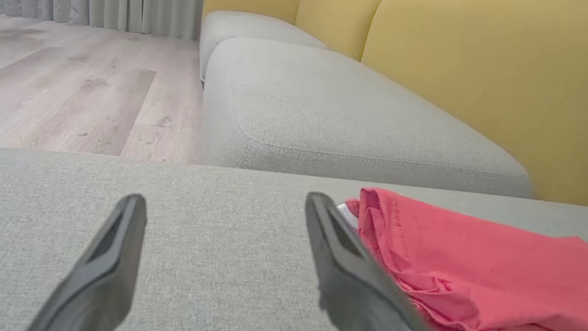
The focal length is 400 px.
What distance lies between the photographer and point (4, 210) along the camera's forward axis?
0.894ft

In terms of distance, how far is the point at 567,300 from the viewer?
10.07 inches

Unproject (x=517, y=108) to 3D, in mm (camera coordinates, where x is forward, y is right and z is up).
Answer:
(912, 456, 118)

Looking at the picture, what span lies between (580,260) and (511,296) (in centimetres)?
8.4

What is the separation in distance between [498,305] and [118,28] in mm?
3707

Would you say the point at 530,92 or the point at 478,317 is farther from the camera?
the point at 530,92

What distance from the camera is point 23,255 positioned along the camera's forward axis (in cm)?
23.2

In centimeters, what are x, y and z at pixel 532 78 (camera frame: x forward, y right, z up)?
(89.2, 47.4, 17.5)

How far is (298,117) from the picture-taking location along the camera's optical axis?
28.10 inches

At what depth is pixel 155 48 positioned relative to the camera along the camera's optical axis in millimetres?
2832

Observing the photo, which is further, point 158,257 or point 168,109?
point 168,109

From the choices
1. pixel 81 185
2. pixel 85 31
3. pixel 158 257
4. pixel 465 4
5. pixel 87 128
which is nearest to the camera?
pixel 158 257

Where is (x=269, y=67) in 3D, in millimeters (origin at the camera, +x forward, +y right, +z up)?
(1039, -66, 250)

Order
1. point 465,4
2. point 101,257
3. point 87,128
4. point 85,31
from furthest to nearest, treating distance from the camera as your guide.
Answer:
point 85,31, point 87,128, point 465,4, point 101,257

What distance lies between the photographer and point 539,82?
34.34 inches

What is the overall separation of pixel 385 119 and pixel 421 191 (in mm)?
313

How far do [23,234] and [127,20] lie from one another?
3.553 meters

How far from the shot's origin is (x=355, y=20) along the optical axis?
1.764 meters

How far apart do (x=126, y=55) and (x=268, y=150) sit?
2215mm

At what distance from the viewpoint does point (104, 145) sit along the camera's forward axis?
4.037 ft

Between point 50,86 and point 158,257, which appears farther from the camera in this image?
point 50,86

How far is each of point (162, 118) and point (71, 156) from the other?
1.217 meters

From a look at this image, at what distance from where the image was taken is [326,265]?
88 millimetres
